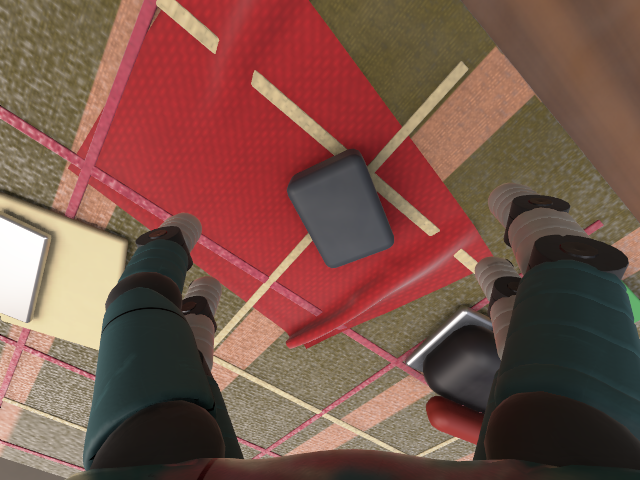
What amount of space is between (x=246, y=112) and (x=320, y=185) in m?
0.079

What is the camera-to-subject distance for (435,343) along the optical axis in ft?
0.966

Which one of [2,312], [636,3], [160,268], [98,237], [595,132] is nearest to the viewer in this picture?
[160,268]

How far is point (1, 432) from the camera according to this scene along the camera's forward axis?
442 mm

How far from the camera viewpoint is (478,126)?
203 millimetres

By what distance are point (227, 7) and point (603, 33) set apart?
0.784 ft

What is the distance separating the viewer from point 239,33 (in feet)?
0.578

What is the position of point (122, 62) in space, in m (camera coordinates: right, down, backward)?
(-0.136, -0.122, -0.190)

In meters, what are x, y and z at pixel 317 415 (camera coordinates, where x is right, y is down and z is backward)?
(-0.003, 0.242, -0.382)

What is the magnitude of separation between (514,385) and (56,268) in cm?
36.6

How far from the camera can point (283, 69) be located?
0.623 feet

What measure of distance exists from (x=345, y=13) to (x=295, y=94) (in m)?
0.056

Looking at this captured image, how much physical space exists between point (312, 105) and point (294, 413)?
0.387 metres

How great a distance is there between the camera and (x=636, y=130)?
0.662 feet

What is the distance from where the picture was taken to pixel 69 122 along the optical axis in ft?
0.697

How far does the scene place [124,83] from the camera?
0.197 meters

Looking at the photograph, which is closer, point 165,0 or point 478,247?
point 165,0

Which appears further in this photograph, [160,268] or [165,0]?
[165,0]

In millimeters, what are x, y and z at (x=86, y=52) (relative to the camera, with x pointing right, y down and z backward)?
(-160, -129, -190)

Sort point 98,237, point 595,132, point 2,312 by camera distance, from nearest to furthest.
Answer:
1. point 595,132
2. point 98,237
3. point 2,312

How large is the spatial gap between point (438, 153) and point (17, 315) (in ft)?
1.448

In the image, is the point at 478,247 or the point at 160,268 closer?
the point at 160,268

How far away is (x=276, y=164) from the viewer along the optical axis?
0.221m
